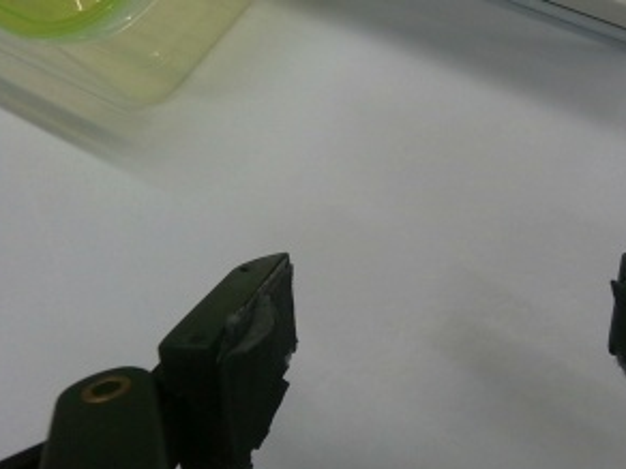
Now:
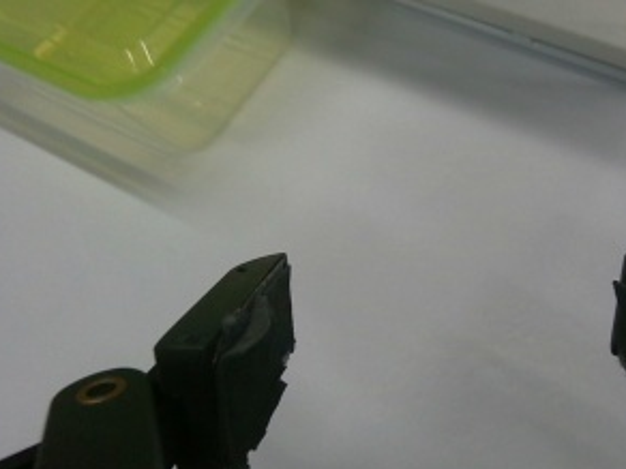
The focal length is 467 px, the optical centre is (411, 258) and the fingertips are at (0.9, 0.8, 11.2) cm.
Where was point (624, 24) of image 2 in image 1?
out of view
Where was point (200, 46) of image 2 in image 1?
out of view
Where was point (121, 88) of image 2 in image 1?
[60, 26]
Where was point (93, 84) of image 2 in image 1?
[26, 19]
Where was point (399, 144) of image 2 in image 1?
[382, 105]
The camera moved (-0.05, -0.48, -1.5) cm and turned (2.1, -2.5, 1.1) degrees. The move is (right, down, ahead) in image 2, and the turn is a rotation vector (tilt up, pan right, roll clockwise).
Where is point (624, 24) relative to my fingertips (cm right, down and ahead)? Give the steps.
Same point in image 1: out of view, so can't triangulate
Estimated depth ≈ 18.8 cm
Right of the camera = (x - centre x) · depth / focal length = (624 - 411) · 18.8 / 467 = 8.6 cm
Down from the camera = (y - centre y) · depth / focal length = (24 - 258) · 18.8 / 467 = -9.4 cm
Offset = (right, down, depth) - fingertips = (8.6, -9.4, 18.8) - (0.9, 0.8, 11.2) = (7.7, -10.2, 7.6) cm
Between the fingers? no
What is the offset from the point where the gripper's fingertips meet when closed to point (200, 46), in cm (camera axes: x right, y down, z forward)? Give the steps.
Same point in image 1: out of view, so can't triangulate
Estimated depth ≈ 16.9 cm
Right of the camera = (x - centre x) · depth / focal length = (200 - 411) · 16.9 / 467 = -7.6 cm
Down from the camera = (y - centre y) · depth / focal length = (46 - 258) · 16.9 / 467 = -7.7 cm
Offset = (right, down, depth) - fingertips = (-7.6, -7.7, 16.9) - (0.9, 0.8, 11.2) = (-8.5, -8.5, 5.7) cm
Between the fingers? no
